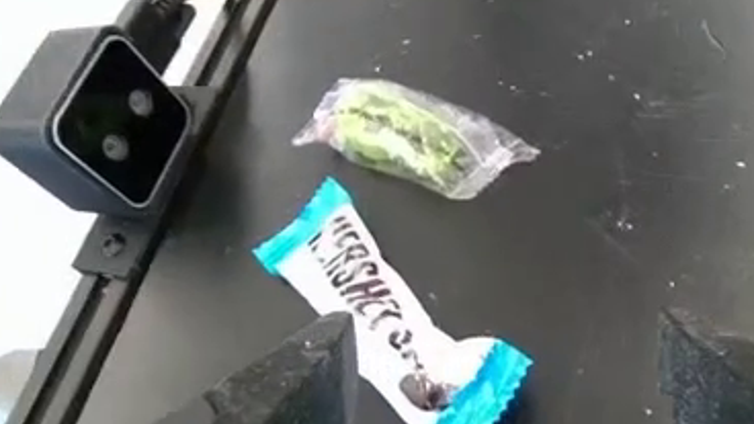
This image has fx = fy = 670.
the blue-and-white candy at (390, 326) distance (gripper tips): 2.8 in.
